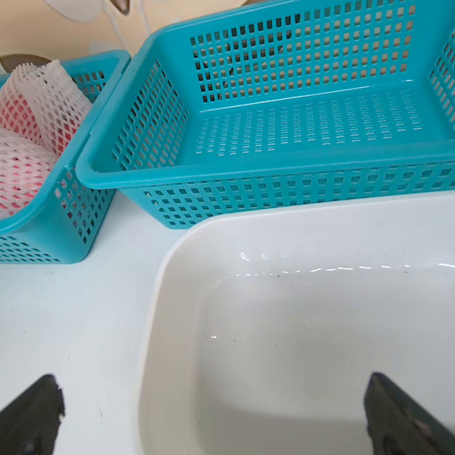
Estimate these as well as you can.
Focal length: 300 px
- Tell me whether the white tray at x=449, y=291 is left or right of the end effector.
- Right.
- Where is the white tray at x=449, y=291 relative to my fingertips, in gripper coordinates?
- 17.2 cm to the right; 5.2 cm down; 11.2 cm forward.
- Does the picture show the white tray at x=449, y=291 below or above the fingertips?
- Above.
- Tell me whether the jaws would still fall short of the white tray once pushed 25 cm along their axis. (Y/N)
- N.
